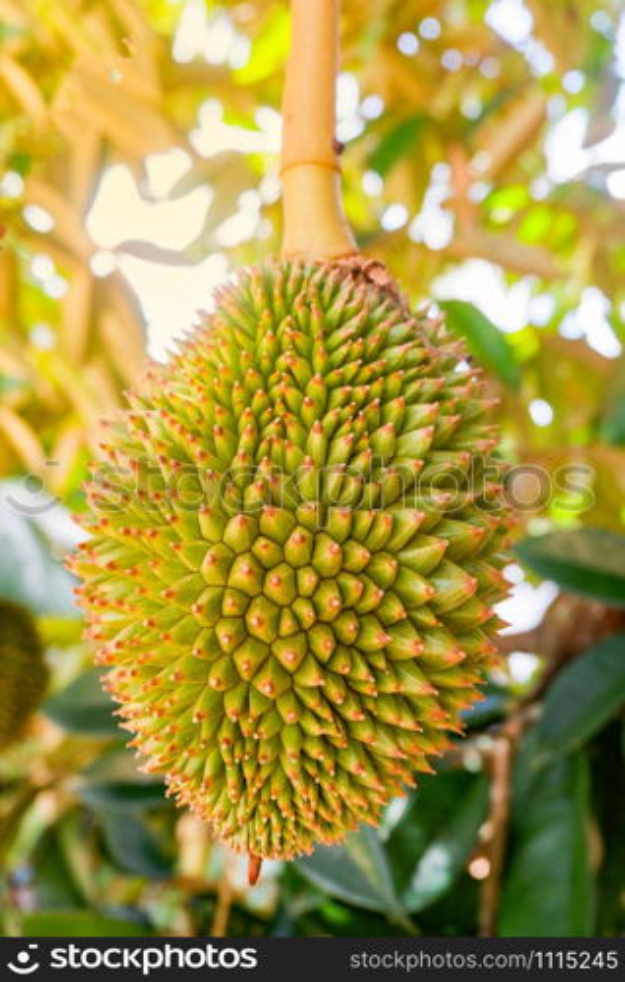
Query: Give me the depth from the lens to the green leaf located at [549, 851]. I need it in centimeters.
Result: around 67.9 cm
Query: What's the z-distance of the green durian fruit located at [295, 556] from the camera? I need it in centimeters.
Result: around 50.4 cm
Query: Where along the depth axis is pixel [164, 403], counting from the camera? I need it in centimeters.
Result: around 53.5 cm
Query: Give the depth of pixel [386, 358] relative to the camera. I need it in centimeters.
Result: around 53.5 cm
